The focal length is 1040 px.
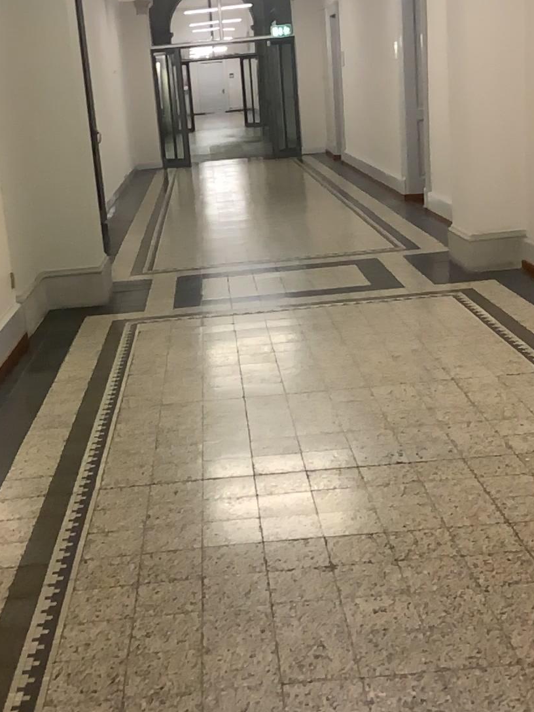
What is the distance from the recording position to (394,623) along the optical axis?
2.89 m

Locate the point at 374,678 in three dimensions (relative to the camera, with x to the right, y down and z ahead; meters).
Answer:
(0.27, 0.80, 2.65)

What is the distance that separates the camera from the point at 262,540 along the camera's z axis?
3454 mm

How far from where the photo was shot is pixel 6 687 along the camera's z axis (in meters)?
2.72

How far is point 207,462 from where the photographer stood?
417 centimetres

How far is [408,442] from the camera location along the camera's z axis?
4.23 metres

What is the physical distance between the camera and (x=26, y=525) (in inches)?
145

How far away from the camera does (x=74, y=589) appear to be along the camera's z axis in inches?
126

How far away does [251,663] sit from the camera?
2750 mm

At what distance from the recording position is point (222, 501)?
3.79 metres
